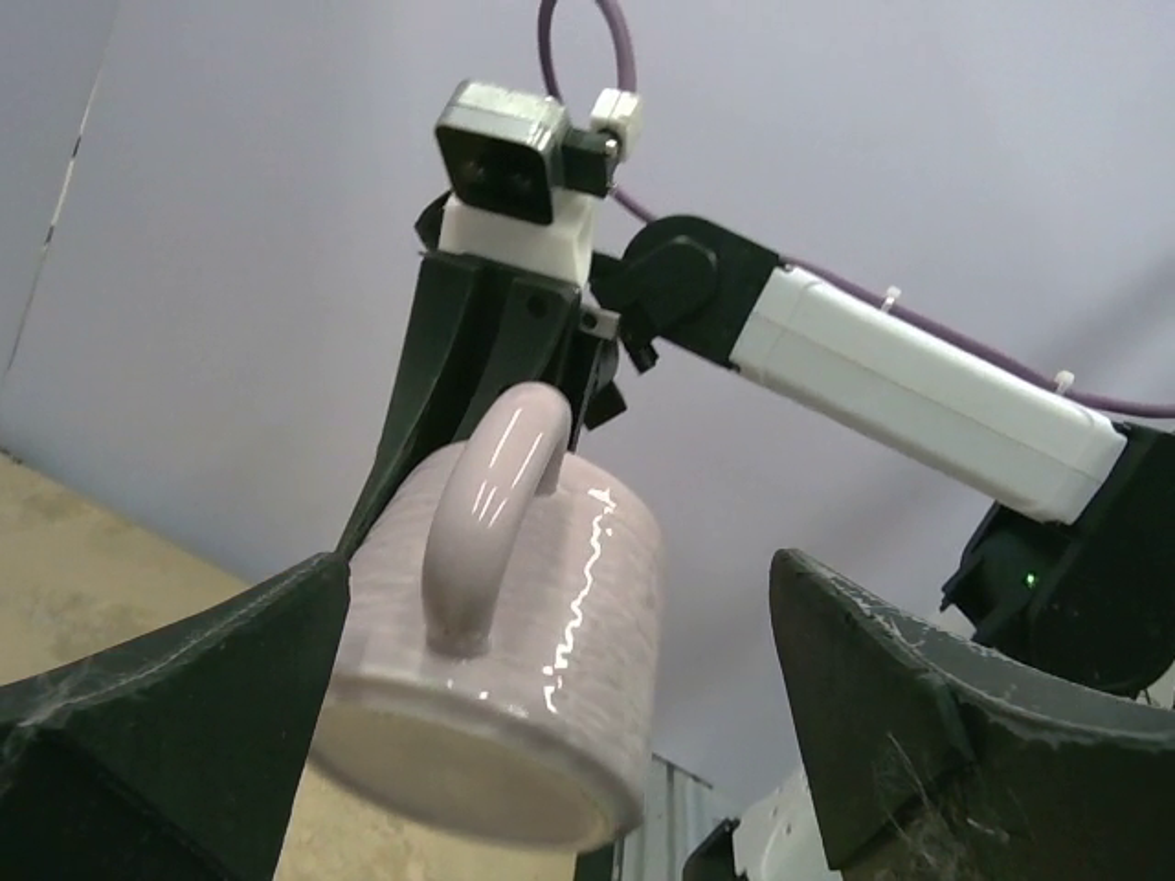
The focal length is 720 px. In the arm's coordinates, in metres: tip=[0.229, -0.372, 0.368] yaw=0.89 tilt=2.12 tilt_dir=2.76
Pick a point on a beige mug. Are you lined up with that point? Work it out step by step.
Beige mug: pixel (487, 711)
Where the gripper would land if it went straight down: (499, 681)
Gap right in the picture ≈ 0.000 m
Gap up in the picture ≈ -0.004 m
Picture right, in the arm's axes = (cos(yaw), sin(yaw)) = (cos(0.89), sin(0.89)) = (0.629, 0.777)
Picture up, in the arm's axes = (-sin(yaw), cos(yaw)) = (-0.777, 0.629)
Move = gap right · picture right + gap up · picture up = 0.000 · (0.629, 0.777) + (-0.004) · (-0.777, 0.629) = (0.003, -0.003) m
New position = tip + move = (0.229, -0.372) + (0.003, -0.003) = (0.232, -0.375) m
Distance to move = √(0.003² + (-0.003)²) = 0.004 m
Lined up (within 0.02 m)? 0.004 < 0.02, so yes
